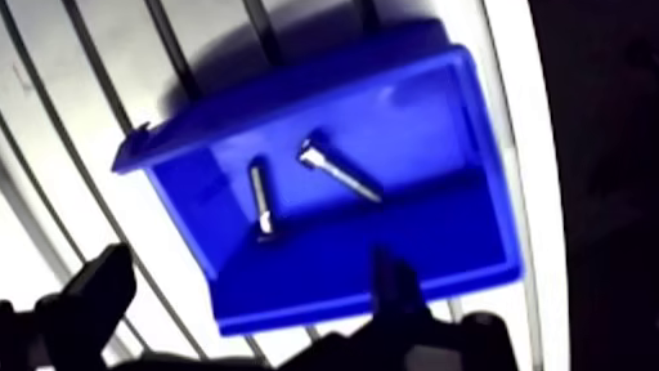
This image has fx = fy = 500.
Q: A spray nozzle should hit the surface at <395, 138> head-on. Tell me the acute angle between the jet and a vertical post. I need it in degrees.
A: 1
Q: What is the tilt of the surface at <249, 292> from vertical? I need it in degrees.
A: 5
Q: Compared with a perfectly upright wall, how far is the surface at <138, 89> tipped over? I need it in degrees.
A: 90
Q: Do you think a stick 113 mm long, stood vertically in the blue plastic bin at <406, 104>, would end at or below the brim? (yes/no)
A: no
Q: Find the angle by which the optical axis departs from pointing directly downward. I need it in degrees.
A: 31
